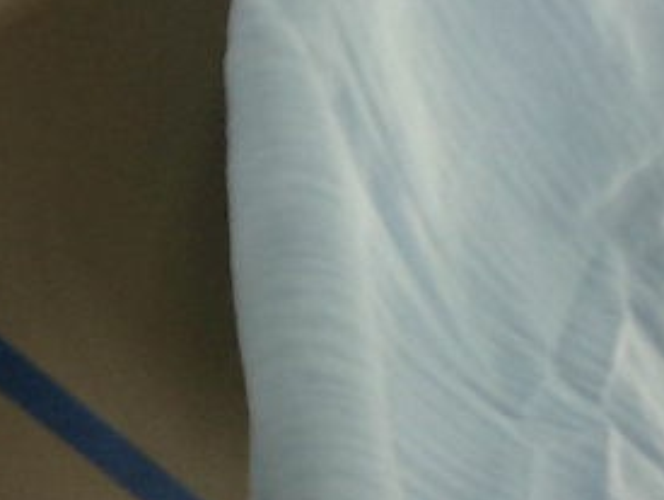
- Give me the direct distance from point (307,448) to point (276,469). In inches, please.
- 0.3 in
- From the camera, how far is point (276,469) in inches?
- 7.8 in
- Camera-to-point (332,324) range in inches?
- 8.4 in
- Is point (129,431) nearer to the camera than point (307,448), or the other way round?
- point (307,448)
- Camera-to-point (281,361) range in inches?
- 8.2 in
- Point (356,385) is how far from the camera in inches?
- 8.2 in
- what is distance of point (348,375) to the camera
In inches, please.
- 8.2 in
